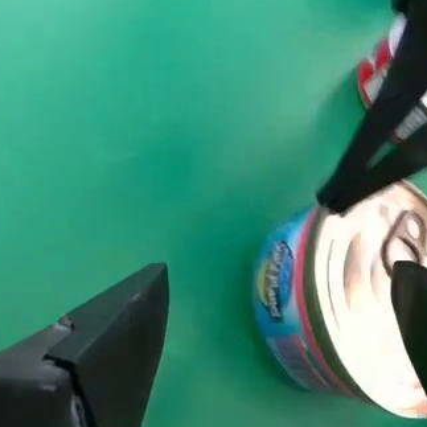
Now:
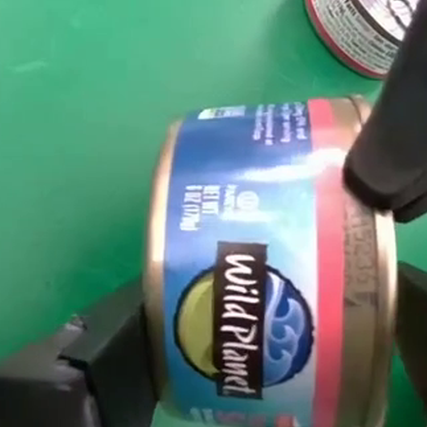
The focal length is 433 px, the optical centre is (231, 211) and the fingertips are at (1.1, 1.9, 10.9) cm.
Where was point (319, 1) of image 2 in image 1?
[371, 88]
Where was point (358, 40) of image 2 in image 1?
[408, 121]
